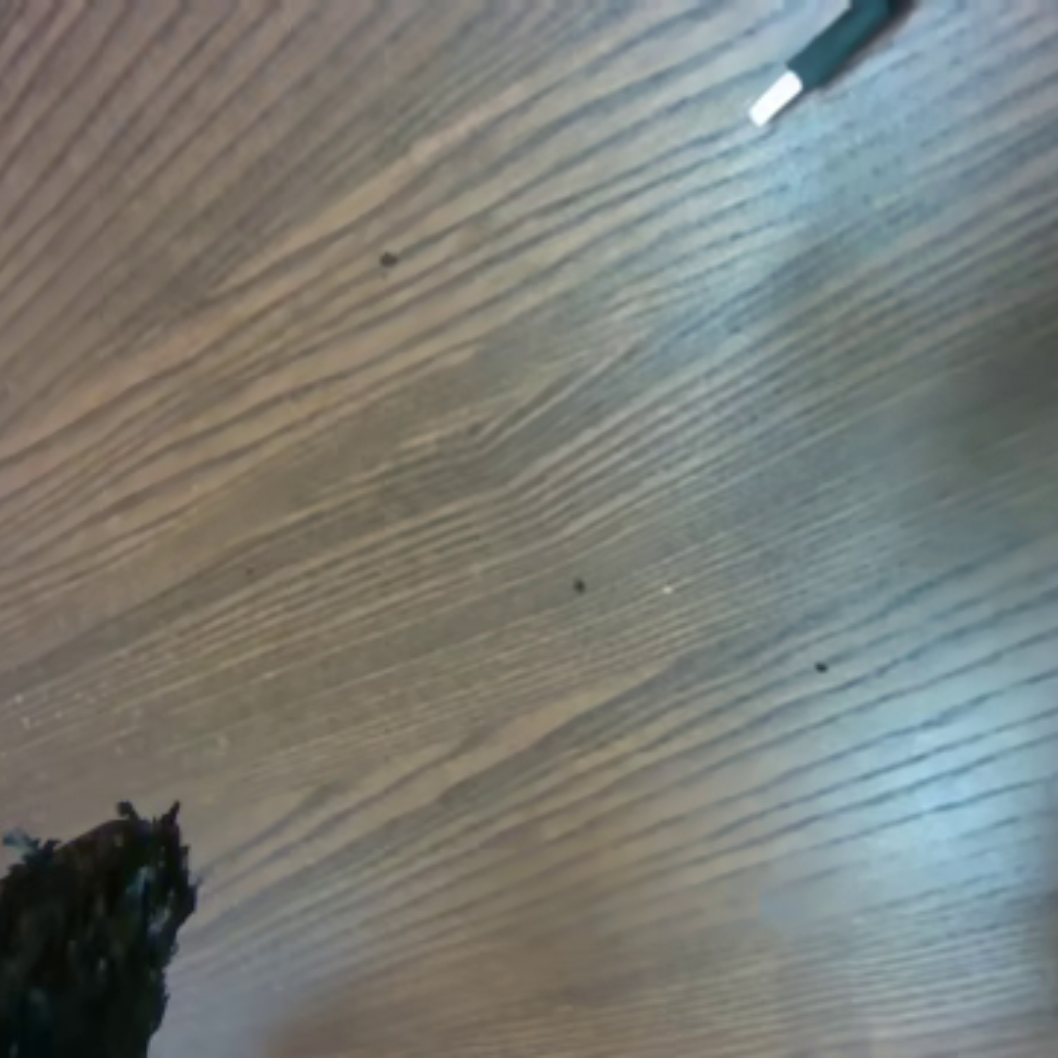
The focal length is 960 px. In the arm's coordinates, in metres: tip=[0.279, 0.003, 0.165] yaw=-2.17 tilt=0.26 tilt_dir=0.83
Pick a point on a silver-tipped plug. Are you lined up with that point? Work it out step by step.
Silver-tipped plug: at (830, 51)
Where the gripper would land: (829, 415)
Gap right in the picture: about -0.005 m
Gap up in the picture: about 0.086 m
Picture right, in the arm's axes = (cos(yaw), sin(yaw)) = (cos(-2.17), sin(-2.17)) = (-0.564, -0.826)
Picture up, in the arm's axes = (-sin(yaw), cos(yaw)) = (0.826, -0.564)
Move = gap right * picture right + gap up * picture up = -0.005 * (-0.564, -0.826) + 0.086 * (0.826, -0.564) = (0.074, -0.044) m
New position = tip + move = (0.279, 0.003) + (0.074, -0.044) = (0.353, -0.041) m
Distance to move = sqrt(0.074^2 + (-0.044)^2) = 0.086 m
Lined up (within 0.02 m)? 0.086 >= 0.02, so no
